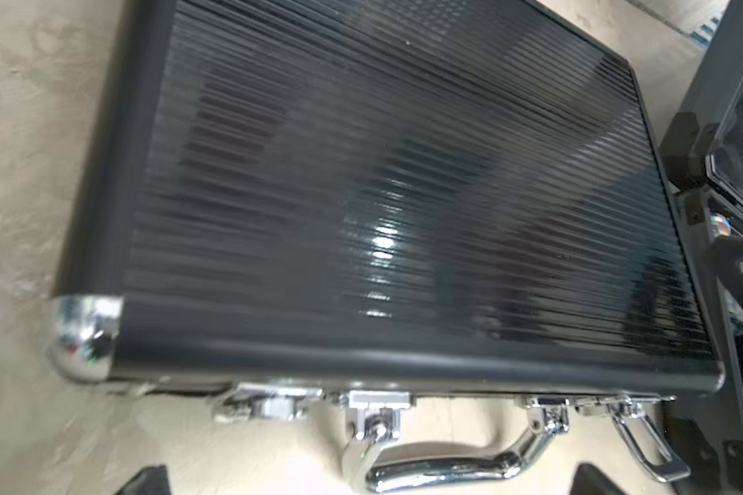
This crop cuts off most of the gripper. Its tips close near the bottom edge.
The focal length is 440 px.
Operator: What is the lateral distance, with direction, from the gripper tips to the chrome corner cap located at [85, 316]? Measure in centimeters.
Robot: 6.5 centimeters to the left, more or less.
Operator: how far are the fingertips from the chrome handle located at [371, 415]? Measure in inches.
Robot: 2.5 inches in a straight line.
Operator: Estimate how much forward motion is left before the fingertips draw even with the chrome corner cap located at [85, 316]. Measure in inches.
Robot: 0.8 inches.
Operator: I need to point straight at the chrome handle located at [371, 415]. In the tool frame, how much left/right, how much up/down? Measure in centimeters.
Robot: Move 0.1 centimeters to the right and 3.8 centimeters down.
